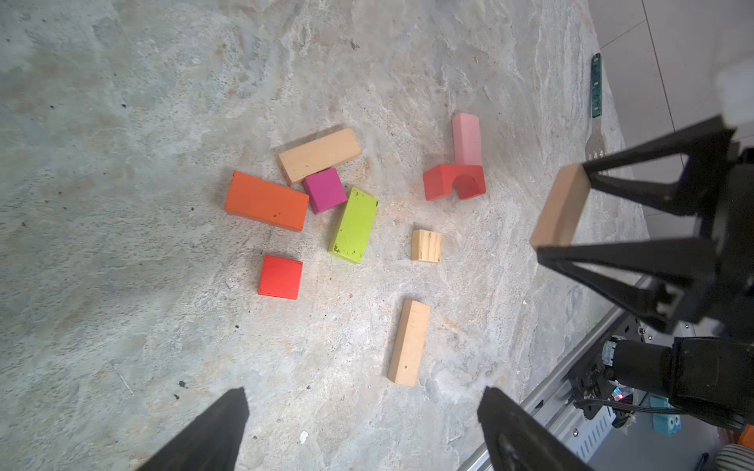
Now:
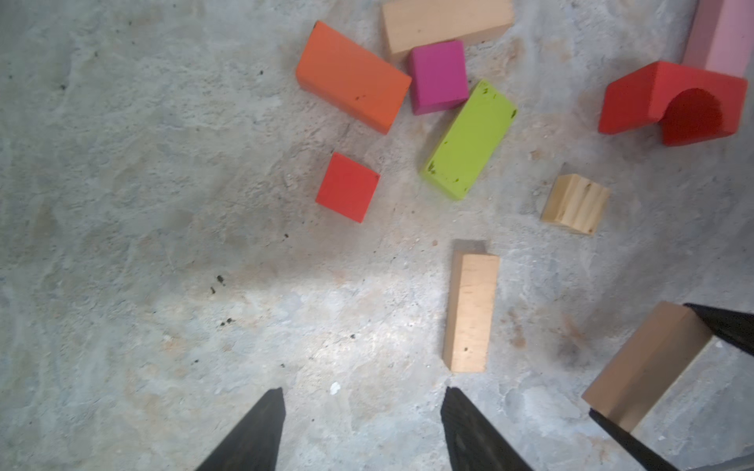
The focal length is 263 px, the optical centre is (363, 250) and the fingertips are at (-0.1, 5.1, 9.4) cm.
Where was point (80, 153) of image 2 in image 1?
[10, 316]
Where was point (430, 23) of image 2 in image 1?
[313, 160]
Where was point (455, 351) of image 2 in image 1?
[399, 370]
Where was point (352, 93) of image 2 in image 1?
[270, 213]
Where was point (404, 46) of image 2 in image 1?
[299, 177]
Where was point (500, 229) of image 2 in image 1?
[389, 273]
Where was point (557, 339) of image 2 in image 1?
[443, 333]
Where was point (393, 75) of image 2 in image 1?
[296, 195]
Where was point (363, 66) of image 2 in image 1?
[274, 194]
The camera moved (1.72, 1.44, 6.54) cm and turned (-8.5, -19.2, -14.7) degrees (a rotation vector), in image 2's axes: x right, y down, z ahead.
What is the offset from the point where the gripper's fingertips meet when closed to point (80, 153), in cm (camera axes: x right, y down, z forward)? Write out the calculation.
Same point in image 1: (10, 316)
Lens distortion: small
Corrected for the turn = (10, 316) rotated by (8.5, 19.2, 14.7) degrees = (186, 207)
Parallax in x = 186 - 80 = 106 px
Pixels from centre = 186 - 363 = -177 px
Depth = (focal length · move right - pixels from centre · move ahead) / parallax = (263 · 1.72 - (-177) · 6.54) / 106 = (452.36 - (-1157.58)) / 106 = 1609.94 / 106 = 15.2 cm
Right of the camera ≈ -16.4 cm
Down from the camera ≈ -5.4 cm
From the fingertips = (right, down, depth) - fingertips = (-16.4, -5.4, 15.2) - (-0.1, 5.1, 9.4) = (-16.3, -10.5, 5.8) cm
Is that point where the fingertips would close? no
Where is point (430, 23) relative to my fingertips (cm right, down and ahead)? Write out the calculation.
Same point in image 1: (313, 160)
Lens distortion: small
Corrected for the turn = (313, 160) rotated by (8.5, 19.2, 14.7) degrees = (433, 114)
Parallax in y = 114 - 23 = 91 px
Pixels from centre = 114 - 250 = -136 px
Depth = (focal length · move down - pixels from centre · move ahead) / parallax = (263 · 1.44 - (-136) · 6.54) / 91 = (378.72 - (-889.44)) / 91 = 1268.16 / 91 = 13.9 cm
Right of the camera ≈ 3.6 cm
Down from the camera ≈ -11.3 cm
From the fingertips = (right, down, depth) - fingertips = (3.6, -11.3, 13.9) - (-0.1, 5.1, 9.4) = (3.7, -16.4, 4.5) cm
Is that point where the fingertips would close? no
